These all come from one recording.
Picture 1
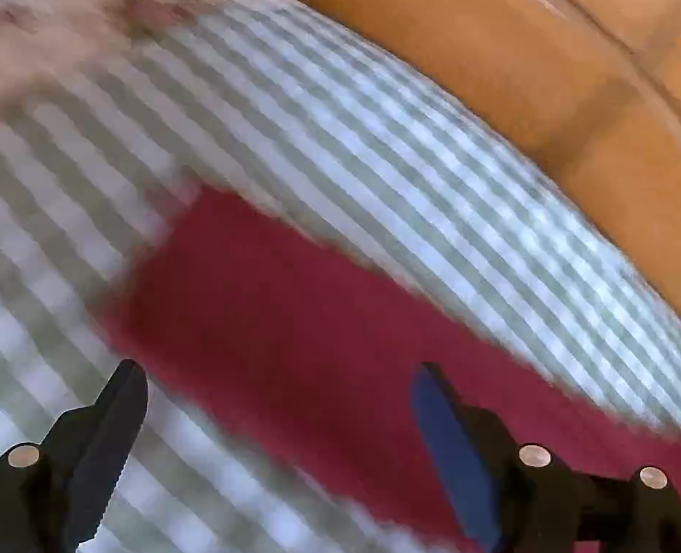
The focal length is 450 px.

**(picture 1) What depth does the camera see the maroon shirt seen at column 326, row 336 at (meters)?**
0.202

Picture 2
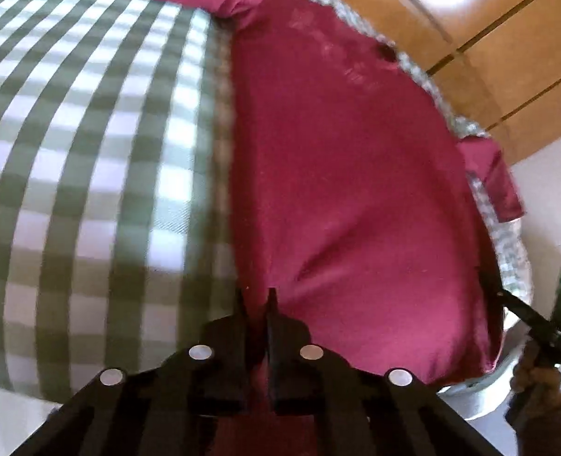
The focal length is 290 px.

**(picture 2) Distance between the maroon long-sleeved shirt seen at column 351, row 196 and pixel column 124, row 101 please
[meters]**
0.140

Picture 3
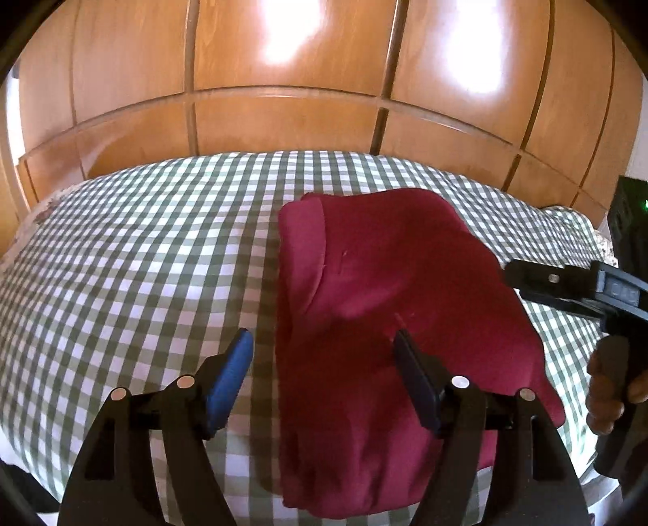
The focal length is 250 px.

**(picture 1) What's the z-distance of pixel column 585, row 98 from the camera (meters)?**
0.330

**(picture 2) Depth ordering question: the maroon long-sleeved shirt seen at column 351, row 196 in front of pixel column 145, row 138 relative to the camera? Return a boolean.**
False

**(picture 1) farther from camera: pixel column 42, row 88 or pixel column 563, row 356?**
pixel column 563, row 356

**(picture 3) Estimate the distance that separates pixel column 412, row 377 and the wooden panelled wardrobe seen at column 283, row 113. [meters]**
0.479

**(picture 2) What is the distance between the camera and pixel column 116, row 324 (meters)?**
0.093

